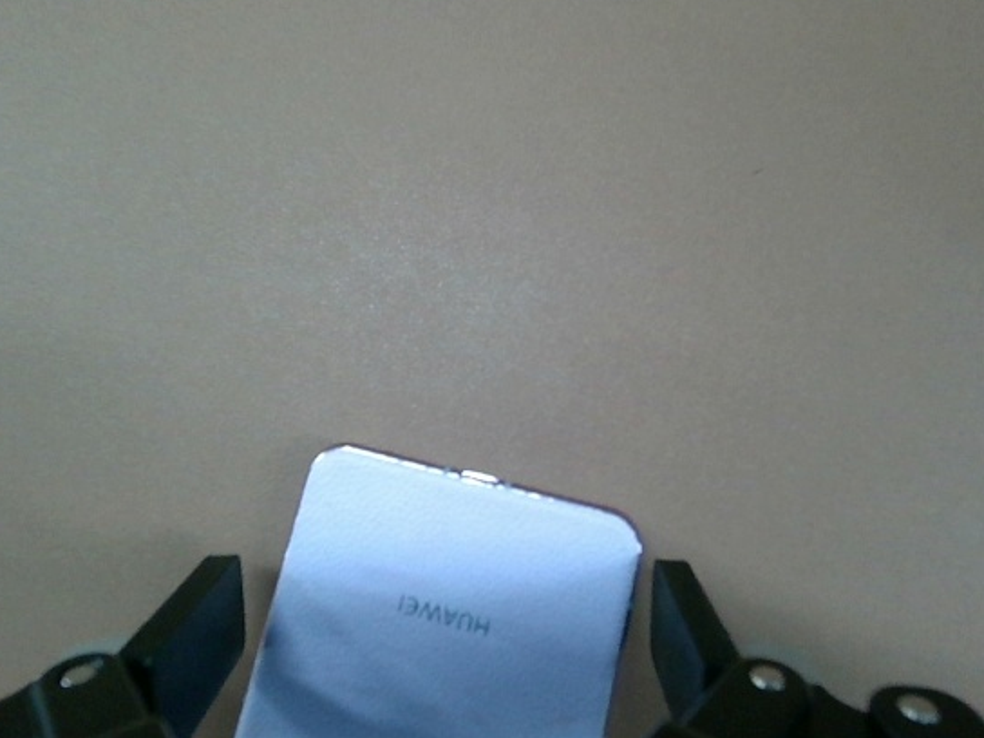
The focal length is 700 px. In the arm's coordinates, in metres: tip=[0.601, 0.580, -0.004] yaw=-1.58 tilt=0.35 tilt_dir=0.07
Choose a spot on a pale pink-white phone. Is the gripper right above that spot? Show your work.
Pale pink-white phone: pixel (444, 628)
Spot straight below the gripper: (454, 577)
Gap right in the image ~ -0.001 m
Gap up in the image ~ -0.009 m
Image right, in the arm's axes = (cos(yaw), sin(yaw)) = (cos(-1.58), sin(-1.58)) = (-0.009, -1.000)
Image up, in the arm's axes = (-sin(yaw), cos(yaw)) = (1.000, -0.009)
Move = gap right * image right + gap up * image up = -0.001 * (-0.009, -1.000) + (-0.009) * (1.000, -0.009) = (-0.009, 0.001) m
Target = tip + move = (0.601, 0.580) + (-0.009, 0.001) = (0.592, 0.581) m
Length of the move = sqrt((-0.009)**2 + 0.001**2) = 0.009 m
Lined up (within 0.02 m)? 0.009 < 0.02, so yes
